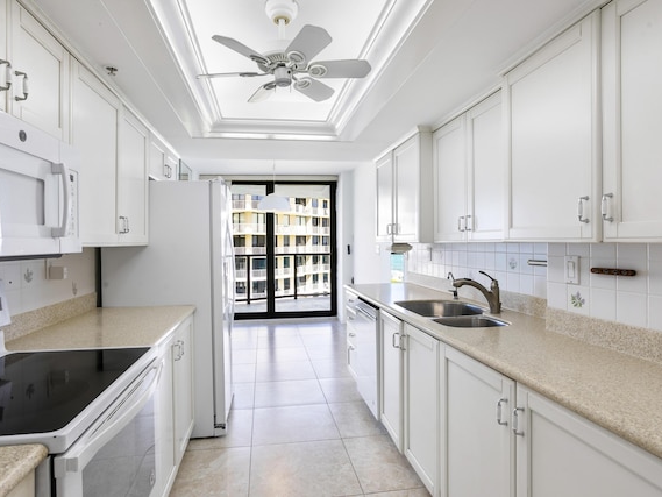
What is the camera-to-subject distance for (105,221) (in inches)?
79.5

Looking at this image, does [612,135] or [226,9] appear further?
[226,9]

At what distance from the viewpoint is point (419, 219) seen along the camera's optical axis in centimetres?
292

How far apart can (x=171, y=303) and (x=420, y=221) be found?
1962 mm

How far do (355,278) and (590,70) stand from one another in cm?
481

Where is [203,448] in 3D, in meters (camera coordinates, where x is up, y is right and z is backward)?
(-1.34, -0.86, -2.45)

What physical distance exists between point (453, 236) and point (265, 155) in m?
2.32

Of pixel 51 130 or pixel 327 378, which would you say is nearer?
pixel 51 130

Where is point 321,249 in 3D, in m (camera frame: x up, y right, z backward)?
(-0.02, -0.17, -6.57)

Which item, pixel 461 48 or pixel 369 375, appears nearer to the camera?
pixel 461 48

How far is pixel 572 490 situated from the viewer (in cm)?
107

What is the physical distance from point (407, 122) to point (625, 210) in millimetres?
1826

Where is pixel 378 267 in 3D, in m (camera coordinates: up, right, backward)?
(-0.24, 0.62, -4.84)

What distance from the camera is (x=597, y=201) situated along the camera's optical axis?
1.38 meters

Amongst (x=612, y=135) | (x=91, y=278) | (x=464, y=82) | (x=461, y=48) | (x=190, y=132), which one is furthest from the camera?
(x=190, y=132)

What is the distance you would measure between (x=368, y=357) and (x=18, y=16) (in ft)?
8.68

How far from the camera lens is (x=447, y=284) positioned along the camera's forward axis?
3081 millimetres

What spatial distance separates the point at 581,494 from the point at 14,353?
212 cm

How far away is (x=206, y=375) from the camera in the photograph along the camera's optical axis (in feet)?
8.54

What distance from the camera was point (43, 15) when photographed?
1484 millimetres

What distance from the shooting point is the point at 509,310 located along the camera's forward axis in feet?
7.63

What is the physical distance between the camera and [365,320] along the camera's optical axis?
111 inches

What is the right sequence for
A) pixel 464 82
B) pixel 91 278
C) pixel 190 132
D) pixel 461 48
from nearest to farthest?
pixel 461 48
pixel 464 82
pixel 91 278
pixel 190 132
